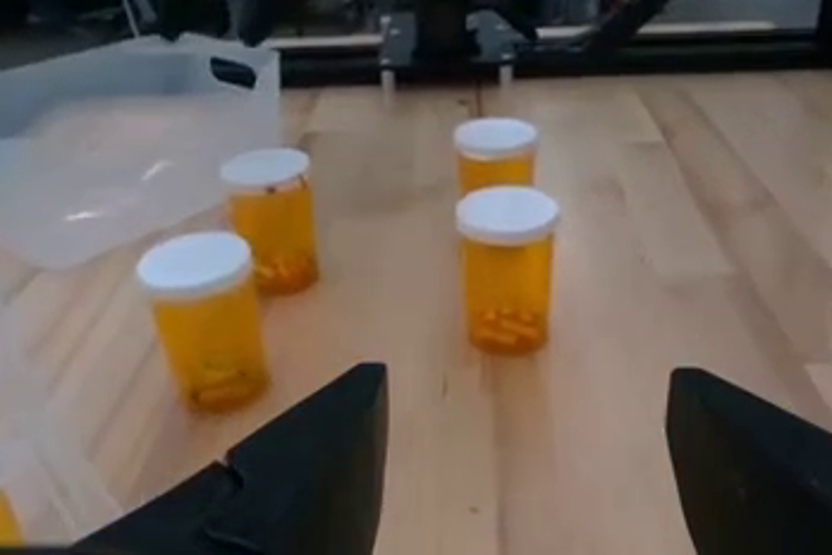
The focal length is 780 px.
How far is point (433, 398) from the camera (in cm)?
33.2
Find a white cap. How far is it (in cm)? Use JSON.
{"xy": [505, 216], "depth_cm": 33.2}
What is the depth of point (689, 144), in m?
0.567
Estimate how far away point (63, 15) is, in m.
3.496
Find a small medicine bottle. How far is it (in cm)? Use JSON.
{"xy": [197, 266], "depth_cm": 30.4}
